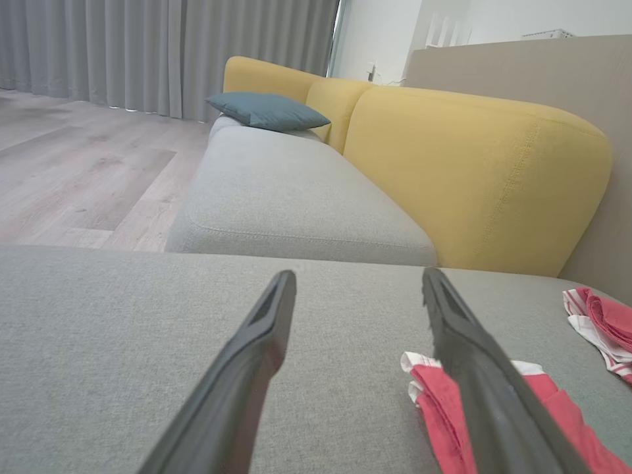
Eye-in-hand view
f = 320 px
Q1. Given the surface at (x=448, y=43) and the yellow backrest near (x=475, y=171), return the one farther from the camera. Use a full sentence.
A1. Checking the surface at (x=448, y=43) against the yellow backrest near (x=475, y=171), the farther from the camera turns out to be the surface at (x=448, y=43).

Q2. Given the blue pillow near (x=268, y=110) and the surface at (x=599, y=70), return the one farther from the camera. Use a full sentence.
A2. Checking the blue pillow near (x=268, y=110) against the surface at (x=599, y=70), the farther from the camera turns out to be the blue pillow near (x=268, y=110).

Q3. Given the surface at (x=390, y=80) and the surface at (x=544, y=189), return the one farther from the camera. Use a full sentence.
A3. Checking the surface at (x=390, y=80) against the surface at (x=544, y=189), the farther from the camera turns out to be the surface at (x=390, y=80).

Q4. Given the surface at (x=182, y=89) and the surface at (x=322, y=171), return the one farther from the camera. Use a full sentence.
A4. Checking the surface at (x=182, y=89) against the surface at (x=322, y=171), the farther from the camera turns out to be the surface at (x=182, y=89).

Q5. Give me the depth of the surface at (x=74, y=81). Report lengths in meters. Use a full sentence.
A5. The camera sees the surface at (x=74, y=81) at a depth of 3.17 m.

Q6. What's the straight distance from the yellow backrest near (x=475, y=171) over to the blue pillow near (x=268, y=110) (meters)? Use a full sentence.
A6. The vector from the yellow backrest near (x=475, y=171) to the blue pillow near (x=268, y=110) has a length of 1.20 m.

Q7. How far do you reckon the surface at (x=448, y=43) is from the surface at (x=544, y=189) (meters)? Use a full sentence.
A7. The Euclidean distance from the surface at (x=448, y=43) to the surface at (x=544, y=189) measures 1.48 m.

